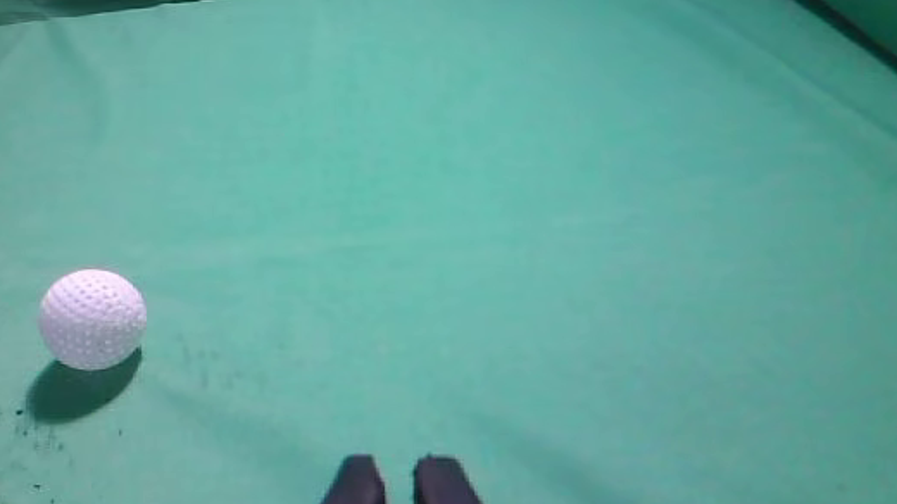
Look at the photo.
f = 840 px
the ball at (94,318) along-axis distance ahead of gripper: 19.0cm
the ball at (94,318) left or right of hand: left
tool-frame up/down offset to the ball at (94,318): 7.7cm down
